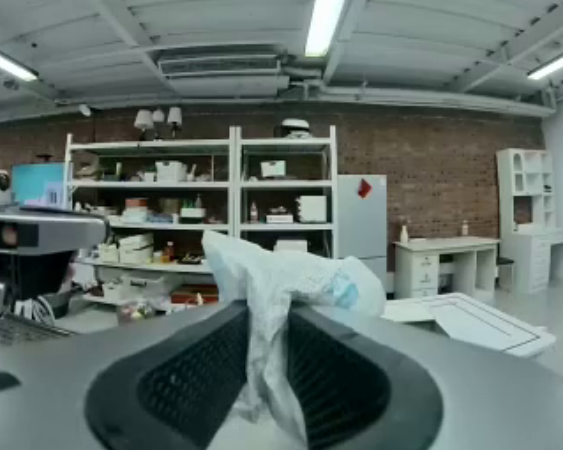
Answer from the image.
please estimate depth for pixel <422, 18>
1.81 m
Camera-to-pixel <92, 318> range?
2.41 m
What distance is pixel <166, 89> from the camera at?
3.08 m
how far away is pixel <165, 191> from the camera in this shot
3.09 m
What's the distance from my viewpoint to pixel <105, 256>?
2.53 m
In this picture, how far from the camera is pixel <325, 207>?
2.63 m
